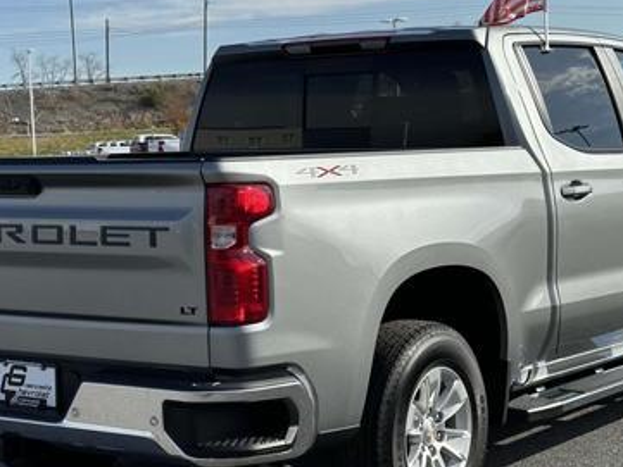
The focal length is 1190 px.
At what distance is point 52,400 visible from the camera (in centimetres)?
415

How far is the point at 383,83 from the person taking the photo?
18.1ft

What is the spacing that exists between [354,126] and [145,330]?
2.02 metres

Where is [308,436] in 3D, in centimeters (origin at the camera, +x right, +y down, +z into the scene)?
(-1, 67, 398)

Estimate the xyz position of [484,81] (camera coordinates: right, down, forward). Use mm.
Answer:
(758, -667, 5237)

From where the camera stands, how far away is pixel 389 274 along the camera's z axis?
426cm

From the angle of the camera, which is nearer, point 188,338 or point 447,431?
point 188,338

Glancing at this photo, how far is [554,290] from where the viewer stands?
5.14 metres

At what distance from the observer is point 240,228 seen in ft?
12.5

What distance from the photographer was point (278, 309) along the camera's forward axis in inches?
152

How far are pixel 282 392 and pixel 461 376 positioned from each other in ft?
3.43

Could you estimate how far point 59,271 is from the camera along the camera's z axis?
4113 mm

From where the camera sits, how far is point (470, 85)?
529 cm

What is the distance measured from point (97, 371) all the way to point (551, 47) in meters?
2.78

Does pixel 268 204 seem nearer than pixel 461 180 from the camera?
Yes

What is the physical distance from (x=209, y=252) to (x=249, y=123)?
2179mm

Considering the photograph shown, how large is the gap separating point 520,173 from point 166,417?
193 centimetres

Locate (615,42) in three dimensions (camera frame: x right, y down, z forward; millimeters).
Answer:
(1546, -976, 6077)

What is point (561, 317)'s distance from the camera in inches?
204

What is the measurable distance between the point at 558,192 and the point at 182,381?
6.80ft
